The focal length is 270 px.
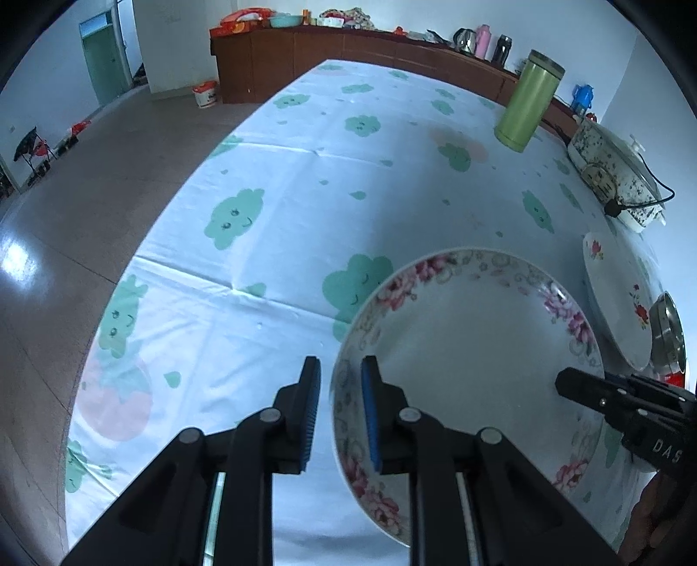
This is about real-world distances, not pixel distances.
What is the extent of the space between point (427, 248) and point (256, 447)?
0.181 metres

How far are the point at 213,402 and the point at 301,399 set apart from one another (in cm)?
8.5

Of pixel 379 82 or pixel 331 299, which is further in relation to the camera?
pixel 379 82

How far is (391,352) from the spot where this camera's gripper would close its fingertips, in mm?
30

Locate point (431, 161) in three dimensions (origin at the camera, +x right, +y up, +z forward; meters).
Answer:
(0.100, 0.152, 0.256)

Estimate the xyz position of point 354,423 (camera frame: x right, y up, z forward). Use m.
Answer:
(0.007, -0.060, 0.117)

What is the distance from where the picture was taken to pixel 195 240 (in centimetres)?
18.7

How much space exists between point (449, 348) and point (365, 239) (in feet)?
0.329

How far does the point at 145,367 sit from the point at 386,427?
0.162 meters

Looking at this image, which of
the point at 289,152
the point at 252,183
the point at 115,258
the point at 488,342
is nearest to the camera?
the point at 488,342

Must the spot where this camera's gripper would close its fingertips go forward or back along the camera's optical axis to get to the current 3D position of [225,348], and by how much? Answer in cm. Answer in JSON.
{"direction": "forward", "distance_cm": 2.3}

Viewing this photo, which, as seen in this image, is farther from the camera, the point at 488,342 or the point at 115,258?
the point at 115,258

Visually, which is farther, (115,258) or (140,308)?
(115,258)

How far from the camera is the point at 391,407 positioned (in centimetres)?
8.3

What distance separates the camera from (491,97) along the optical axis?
132.6 cm

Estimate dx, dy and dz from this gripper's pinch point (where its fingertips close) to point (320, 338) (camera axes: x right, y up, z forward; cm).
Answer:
(-1.2, 1.0, 3.1)

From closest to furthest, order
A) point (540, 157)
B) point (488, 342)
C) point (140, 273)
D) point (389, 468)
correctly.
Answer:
point (389, 468) → point (488, 342) → point (140, 273) → point (540, 157)

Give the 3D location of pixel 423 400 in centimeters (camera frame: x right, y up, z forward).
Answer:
(4.7, -5.9, 14.0)

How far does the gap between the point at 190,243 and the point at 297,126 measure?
0.197 metres

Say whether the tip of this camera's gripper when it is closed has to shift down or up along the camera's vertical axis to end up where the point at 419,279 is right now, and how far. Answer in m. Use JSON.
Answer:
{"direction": "up", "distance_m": 0.045}

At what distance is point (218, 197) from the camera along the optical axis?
20.9 cm

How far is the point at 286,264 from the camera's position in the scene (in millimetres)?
183

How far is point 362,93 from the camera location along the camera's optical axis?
339 mm

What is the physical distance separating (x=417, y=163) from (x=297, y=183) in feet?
0.430

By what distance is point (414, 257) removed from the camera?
0.635ft

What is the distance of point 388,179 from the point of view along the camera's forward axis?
232mm

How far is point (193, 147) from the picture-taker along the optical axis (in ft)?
5.022
